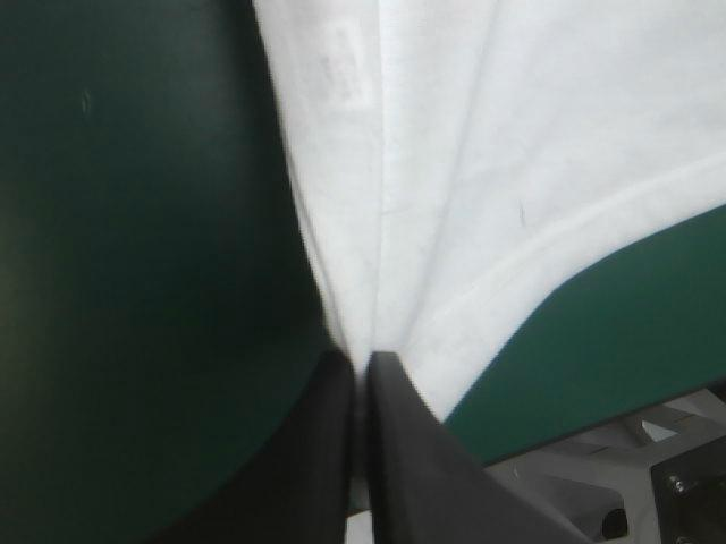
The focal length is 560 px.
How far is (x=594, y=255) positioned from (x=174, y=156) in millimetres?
164

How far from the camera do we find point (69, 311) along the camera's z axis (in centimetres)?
18.3

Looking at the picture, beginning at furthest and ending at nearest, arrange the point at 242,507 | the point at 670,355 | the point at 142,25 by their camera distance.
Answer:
the point at 670,355 → the point at 142,25 → the point at 242,507

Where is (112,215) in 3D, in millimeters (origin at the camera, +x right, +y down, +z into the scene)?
(-79, -9, 182)

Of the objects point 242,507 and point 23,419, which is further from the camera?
point 23,419

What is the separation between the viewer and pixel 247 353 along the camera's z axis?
19.8 cm

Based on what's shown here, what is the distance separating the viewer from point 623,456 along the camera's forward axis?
353 millimetres

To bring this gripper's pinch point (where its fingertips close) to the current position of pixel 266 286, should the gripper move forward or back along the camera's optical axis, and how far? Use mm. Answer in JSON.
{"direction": "forward", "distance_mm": 76}

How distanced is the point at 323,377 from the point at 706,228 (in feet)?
0.679

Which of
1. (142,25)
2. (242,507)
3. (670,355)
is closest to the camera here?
(242,507)

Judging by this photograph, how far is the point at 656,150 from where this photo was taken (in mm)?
226

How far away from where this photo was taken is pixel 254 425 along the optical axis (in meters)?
0.202

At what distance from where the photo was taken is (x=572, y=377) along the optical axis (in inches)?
9.14

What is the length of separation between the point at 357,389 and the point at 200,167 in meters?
0.106

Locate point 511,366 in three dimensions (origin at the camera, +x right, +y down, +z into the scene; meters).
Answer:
(0.061, 0.049, 0.224)

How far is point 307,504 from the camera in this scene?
0.065 m

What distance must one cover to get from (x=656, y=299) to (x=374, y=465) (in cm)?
18.9

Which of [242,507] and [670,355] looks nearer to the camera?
[242,507]

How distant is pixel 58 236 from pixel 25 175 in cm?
2.1

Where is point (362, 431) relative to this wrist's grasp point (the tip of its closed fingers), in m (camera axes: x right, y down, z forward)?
(-0.001, 0.006, -0.007)

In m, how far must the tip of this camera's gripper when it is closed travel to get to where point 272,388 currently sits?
0.090

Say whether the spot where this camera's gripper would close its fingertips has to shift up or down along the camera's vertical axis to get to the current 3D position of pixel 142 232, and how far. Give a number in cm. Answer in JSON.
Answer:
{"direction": "up", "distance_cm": 3.5}

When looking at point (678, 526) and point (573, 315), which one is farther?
point (678, 526)

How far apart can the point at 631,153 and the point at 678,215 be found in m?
0.035

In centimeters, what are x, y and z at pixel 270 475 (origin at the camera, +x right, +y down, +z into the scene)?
(-1.1, 3.0, 7.3)

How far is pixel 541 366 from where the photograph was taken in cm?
22.8

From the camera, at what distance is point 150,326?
0.189 meters
